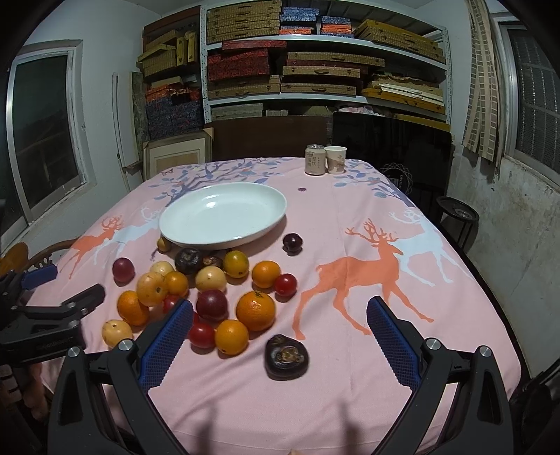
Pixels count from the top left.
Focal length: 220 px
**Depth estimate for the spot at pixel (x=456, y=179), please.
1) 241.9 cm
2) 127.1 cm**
2) 127.1 cm

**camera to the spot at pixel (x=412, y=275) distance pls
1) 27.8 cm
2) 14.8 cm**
1) 27.8 cm

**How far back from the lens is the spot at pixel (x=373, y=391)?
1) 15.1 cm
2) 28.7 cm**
1) 15.1 cm

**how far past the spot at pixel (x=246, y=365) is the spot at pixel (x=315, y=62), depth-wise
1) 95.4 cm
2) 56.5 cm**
1) 95.4 cm

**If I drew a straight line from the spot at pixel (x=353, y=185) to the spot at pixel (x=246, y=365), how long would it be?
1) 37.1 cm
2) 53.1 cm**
2) 53.1 cm

